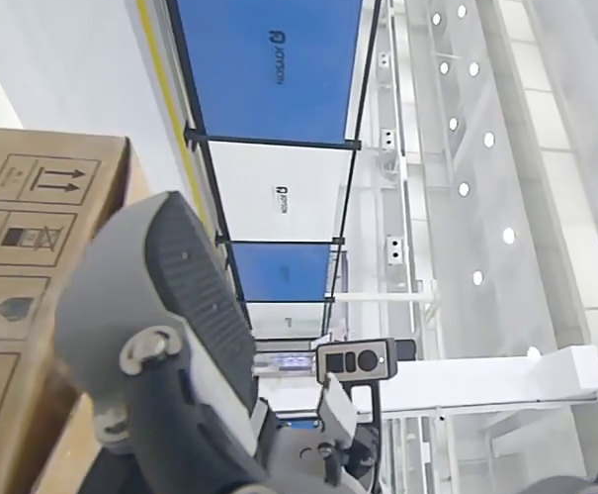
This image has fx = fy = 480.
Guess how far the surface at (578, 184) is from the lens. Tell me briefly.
The depth of the surface at (578, 184) is 8.10m.
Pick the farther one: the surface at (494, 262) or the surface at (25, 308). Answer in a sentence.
From the camera's viewpoint, the farther of the surface at (494, 262) and the surface at (25, 308) is the surface at (494, 262).
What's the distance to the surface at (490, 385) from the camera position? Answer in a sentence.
Relative to the camera, the surface at (490, 385) sits at a depth of 7.42m.
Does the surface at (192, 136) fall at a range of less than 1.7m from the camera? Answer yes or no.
No.
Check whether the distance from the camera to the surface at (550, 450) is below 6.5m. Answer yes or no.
No.
